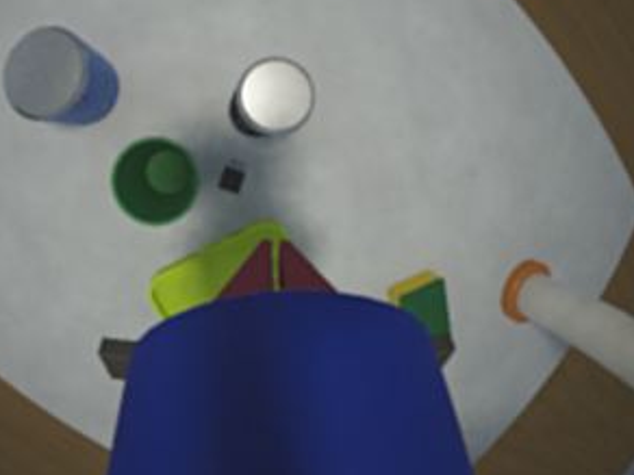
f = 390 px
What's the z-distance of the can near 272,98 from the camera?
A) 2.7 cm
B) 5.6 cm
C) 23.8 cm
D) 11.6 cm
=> C
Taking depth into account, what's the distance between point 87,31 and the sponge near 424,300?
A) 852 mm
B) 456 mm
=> B
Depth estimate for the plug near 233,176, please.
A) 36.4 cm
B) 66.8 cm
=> A
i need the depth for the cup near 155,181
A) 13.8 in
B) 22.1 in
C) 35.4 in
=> A
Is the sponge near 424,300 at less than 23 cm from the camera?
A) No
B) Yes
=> A
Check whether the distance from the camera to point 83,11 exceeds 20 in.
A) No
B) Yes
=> A
